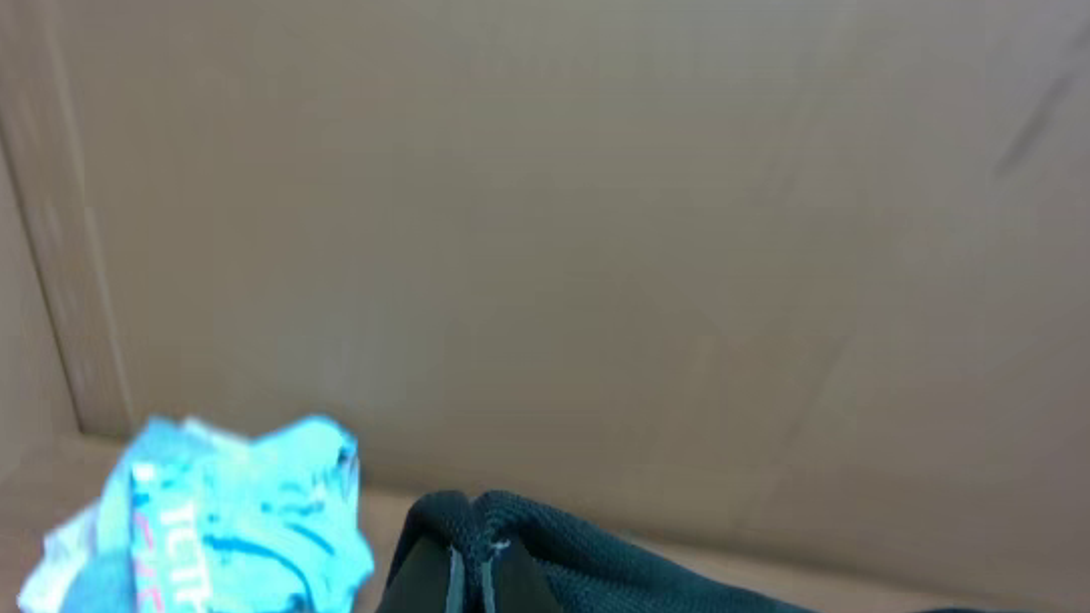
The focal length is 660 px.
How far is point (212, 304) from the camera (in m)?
0.742
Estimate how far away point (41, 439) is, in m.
0.836
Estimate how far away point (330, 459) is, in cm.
71.9
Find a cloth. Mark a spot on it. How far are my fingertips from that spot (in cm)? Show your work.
Where the fingertips would meet: pixel (467, 544), depth ≈ 9.5 cm
Cloth: pixel (266, 491), depth ≈ 68.4 cm
Ahead = object depth - fingertip depth = 68.4 - 9.5 = 58.9 cm
Right of the fingertips ≈ -21.6 cm
Down from the fingertips ≈ 15.3 cm
Distance = sqrt(ahead^2 + right^2 + down^2) = sqrt(58.9^2 + (-21.6)^2 + 15.3^2) = 64.6 cm
